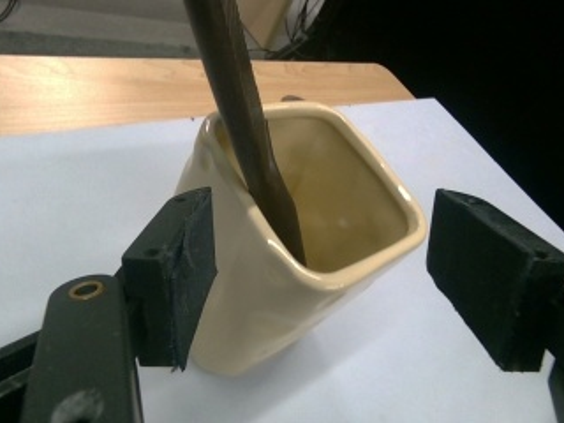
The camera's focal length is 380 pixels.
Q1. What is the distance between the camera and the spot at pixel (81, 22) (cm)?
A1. It's 137.2 centimeters away.

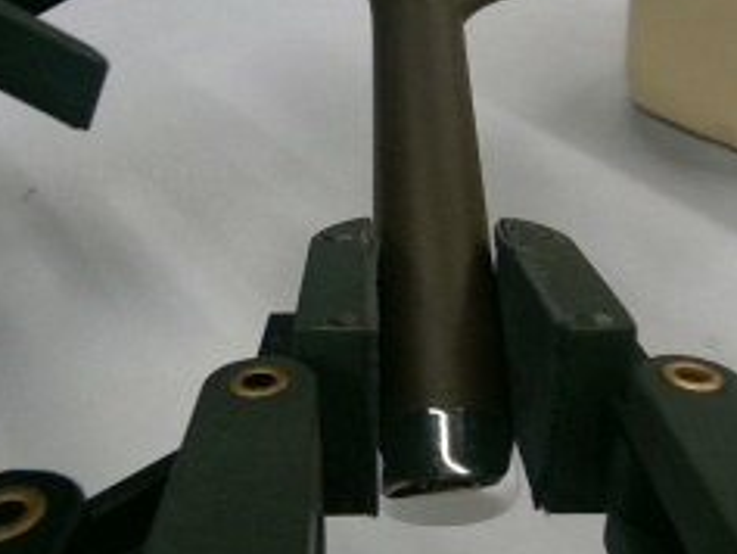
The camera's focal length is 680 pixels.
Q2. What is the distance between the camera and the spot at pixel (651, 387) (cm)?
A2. It's 6.3 centimeters away.

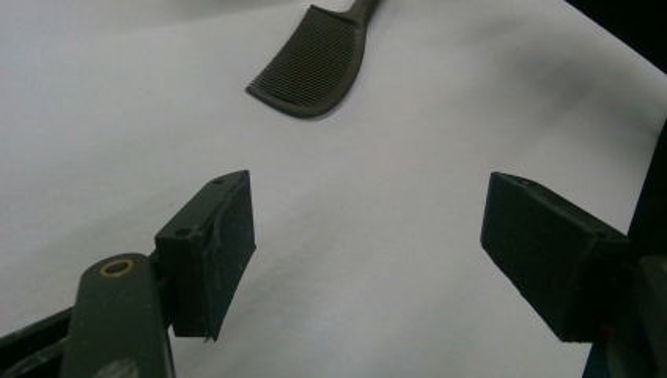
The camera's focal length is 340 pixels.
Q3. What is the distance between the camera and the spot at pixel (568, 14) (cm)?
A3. It's 44.1 centimeters away.

